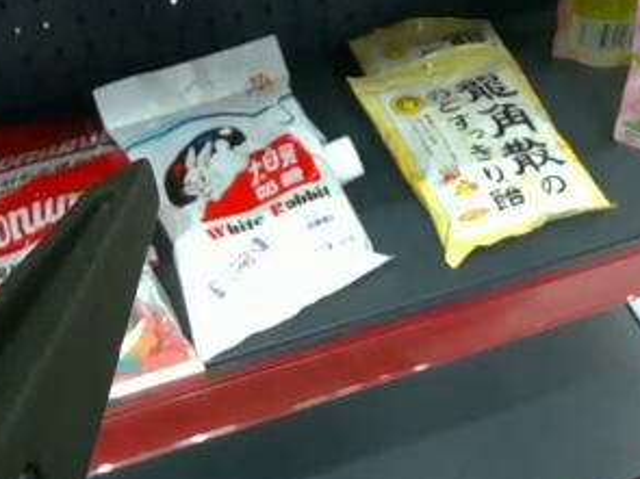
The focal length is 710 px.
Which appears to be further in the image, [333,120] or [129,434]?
[333,120]

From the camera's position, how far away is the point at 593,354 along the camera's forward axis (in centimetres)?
84.6

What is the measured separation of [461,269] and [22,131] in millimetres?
365

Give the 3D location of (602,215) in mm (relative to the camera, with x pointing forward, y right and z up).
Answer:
(498, 202, 17)

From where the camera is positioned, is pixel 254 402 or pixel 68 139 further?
pixel 68 139

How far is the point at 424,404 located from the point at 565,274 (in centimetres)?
38.7

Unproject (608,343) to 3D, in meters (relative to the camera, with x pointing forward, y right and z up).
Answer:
(0.853, 0.353, -0.129)

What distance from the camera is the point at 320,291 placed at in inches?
18.17

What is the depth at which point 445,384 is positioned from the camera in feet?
2.742

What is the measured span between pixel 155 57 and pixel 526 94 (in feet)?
0.996

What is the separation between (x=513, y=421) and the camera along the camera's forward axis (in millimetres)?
802

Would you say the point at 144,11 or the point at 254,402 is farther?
the point at 144,11

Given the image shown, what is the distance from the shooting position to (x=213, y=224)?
0.469 m

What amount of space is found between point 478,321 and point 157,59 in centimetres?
34.0

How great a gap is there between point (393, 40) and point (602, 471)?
20.21 inches

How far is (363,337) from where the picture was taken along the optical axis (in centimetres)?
45.6

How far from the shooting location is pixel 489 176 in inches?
19.59

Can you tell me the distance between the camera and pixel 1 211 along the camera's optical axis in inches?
18.68

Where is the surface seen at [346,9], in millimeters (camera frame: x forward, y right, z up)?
(616, 22, 200)

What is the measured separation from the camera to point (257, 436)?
2.672ft

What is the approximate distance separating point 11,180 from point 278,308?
0.747 ft
